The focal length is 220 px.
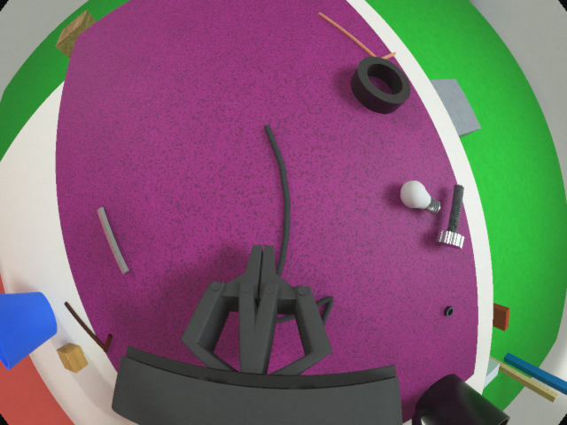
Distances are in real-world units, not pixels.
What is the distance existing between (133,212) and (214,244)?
0.075 meters

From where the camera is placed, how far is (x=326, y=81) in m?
0.153

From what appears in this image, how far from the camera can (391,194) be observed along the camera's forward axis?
15.0 cm

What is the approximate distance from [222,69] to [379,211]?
17.2cm

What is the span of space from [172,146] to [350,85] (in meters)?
0.152

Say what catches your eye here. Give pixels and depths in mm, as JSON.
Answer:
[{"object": "bulb", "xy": [418, 197], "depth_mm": 130}, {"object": "hex key", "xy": [89, 330], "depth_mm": 131}, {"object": "bolt", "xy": [453, 221], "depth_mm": 136}, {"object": "nut", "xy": [448, 311], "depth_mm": 142}]

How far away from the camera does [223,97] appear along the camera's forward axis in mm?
149

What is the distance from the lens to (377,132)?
0.499ft

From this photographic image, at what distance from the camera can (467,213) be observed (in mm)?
153

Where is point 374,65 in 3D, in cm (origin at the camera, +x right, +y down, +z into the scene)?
(7.4, -12.1, 13.8)

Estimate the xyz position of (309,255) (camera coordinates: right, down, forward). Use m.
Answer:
(0.018, 0.029, 0.146)

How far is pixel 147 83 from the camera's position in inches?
5.84

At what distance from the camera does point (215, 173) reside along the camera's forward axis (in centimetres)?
14.6

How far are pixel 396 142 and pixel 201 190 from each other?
0.155 metres

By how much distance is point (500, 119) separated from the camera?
1.205 m
